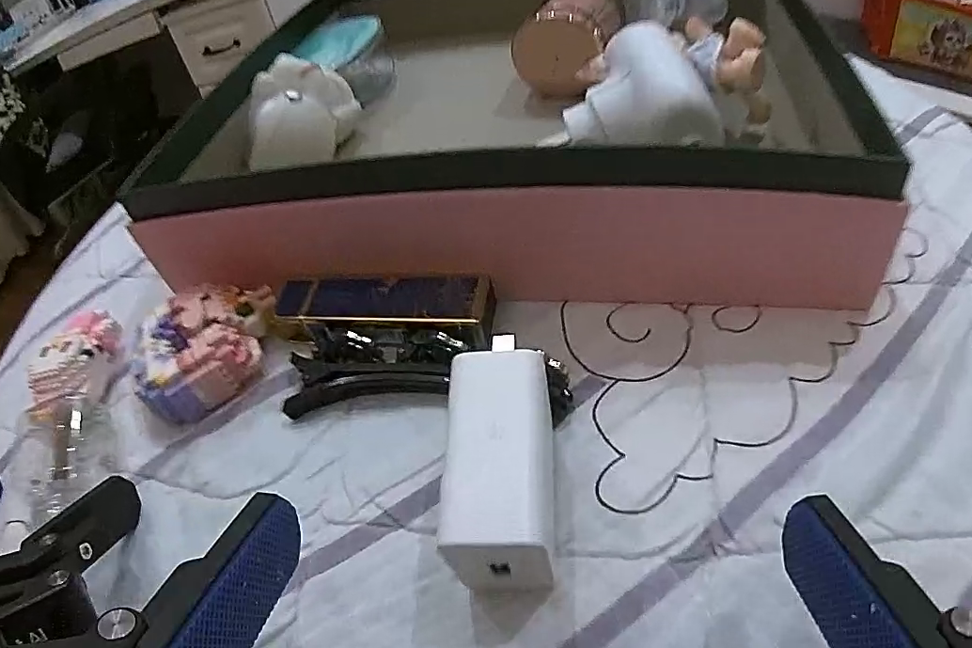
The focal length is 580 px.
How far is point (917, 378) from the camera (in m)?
0.155
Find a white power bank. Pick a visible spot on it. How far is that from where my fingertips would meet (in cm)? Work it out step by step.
Where the fingertips would meet: pixel (542, 497), depth: about 12.9 cm
White power bank: pixel (498, 463), depth: about 12.2 cm
Ahead = object depth - fingertip depth = 12.2 - 12.9 = -0.7 cm
Right of the fingertips: about -0.9 cm
Down from the fingertips: about -1.0 cm
Straight-line distance = sqrt(ahead^2 + right^2 + down^2) = sqrt((-0.7)^2 + (-0.9)^2 + (-1.0)^2) = 1.5 cm
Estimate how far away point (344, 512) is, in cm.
15.6
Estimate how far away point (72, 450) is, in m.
0.175
